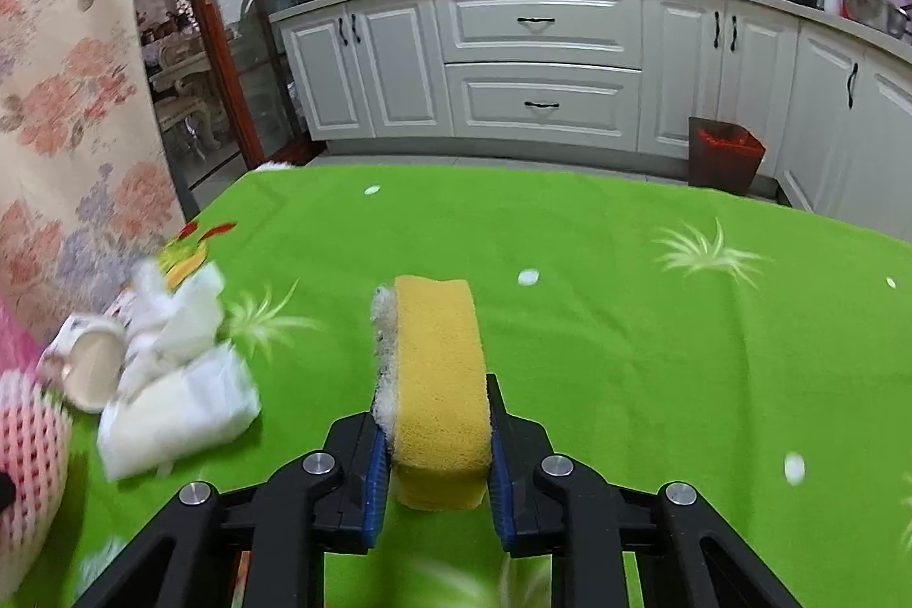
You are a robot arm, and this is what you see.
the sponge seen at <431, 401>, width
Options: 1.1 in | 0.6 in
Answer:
1.1 in
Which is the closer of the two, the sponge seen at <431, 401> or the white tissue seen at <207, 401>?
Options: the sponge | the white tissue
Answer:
the sponge
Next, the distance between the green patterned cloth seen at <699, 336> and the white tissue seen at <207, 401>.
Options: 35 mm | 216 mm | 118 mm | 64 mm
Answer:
216 mm
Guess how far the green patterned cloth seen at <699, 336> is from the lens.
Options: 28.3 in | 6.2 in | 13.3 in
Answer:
6.2 in
